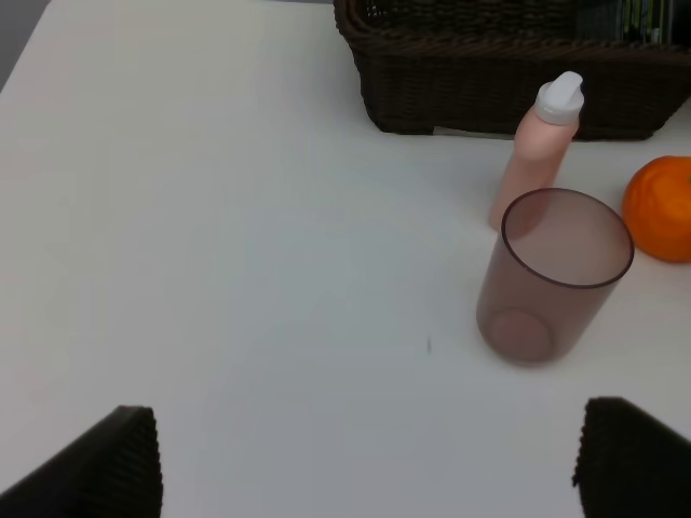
fingers to the cup forward along the gripper's pointing direction ... 9.8 inches
the pink bottle offset from gripper (L/R) ... right 4.6 inches
the dark brown basket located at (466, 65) sideways correction ... right 3.1 inches
distance from fingertips to the orange ... 14.8 inches
